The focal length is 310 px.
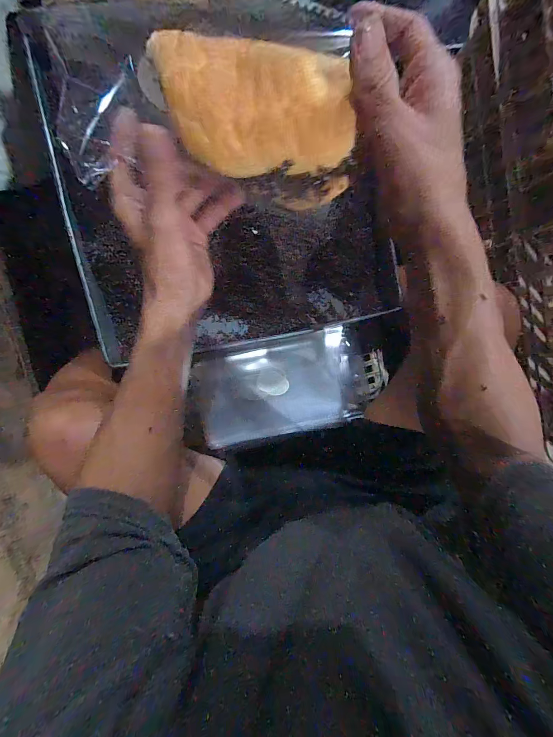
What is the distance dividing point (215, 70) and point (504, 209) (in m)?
0.38

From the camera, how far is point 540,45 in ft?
1.04

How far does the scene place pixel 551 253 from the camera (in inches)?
13.50

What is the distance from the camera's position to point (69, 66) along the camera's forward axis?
1.276ft

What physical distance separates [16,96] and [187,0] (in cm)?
28.7

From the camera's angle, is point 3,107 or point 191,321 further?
point 3,107

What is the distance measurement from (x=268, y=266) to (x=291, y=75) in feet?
0.98

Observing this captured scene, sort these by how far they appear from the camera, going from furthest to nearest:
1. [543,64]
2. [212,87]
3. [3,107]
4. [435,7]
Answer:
[435,7], [3,107], [543,64], [212,87]

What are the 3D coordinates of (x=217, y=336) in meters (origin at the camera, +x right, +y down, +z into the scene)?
(-0.092, -0.051, 0.481)

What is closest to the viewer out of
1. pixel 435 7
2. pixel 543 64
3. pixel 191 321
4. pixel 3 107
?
pixel 191 321

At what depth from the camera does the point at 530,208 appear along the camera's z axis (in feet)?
1.16

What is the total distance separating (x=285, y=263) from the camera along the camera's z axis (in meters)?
0.48

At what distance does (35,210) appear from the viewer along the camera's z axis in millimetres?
572

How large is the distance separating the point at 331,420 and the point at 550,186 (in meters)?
0.37

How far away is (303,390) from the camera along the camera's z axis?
46.5cm

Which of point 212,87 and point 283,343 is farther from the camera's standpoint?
point 283,343

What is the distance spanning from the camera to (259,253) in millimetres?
469

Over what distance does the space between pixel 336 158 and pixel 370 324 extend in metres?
0.34

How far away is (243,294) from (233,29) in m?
0.35

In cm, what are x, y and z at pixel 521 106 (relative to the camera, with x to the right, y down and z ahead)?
(27.5, -29.4, 34.6)

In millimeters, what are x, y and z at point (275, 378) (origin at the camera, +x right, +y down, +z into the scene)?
(-1, 15, 461)

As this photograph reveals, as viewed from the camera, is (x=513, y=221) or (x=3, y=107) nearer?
(x=513, y=221)

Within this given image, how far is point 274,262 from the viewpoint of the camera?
480 mm
